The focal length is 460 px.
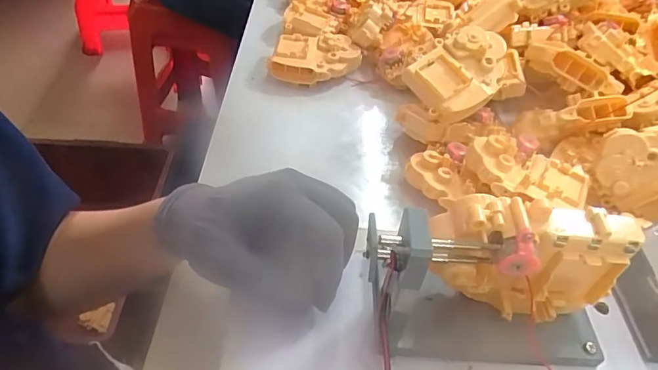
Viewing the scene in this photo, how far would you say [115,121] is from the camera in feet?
6.15

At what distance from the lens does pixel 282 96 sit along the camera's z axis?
517 millimetres

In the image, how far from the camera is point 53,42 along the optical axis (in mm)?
1990

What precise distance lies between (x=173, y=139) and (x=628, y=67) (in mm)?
1204

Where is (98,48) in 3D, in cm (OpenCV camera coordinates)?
(-89.7, -53.1, 179.8)

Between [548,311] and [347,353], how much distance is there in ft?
0.36

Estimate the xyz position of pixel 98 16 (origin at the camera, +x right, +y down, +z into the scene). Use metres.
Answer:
(-0.860, -0.631, 1.723)

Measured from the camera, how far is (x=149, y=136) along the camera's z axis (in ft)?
4.59

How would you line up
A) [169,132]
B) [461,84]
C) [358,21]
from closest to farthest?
[461,84]
[358,21]
[169,132]

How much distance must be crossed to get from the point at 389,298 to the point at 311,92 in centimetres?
33.1

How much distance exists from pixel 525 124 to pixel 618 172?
0.308 feet

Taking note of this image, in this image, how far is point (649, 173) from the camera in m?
0.37

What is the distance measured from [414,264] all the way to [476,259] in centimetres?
2.9

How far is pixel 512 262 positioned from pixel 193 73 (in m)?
1.60

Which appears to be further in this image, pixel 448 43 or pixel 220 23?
pixel 220 23

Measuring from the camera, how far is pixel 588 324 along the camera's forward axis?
27.7 cm

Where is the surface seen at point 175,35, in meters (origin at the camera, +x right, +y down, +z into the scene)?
(-0.389, -0.380, 1.169)

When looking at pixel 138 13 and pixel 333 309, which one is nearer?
pixel 333 309

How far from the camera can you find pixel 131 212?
1.103 ft

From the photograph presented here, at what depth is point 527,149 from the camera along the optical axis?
383 millimetres

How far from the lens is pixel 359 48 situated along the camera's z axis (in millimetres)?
526

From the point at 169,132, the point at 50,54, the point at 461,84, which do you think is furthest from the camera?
the point at 50,54
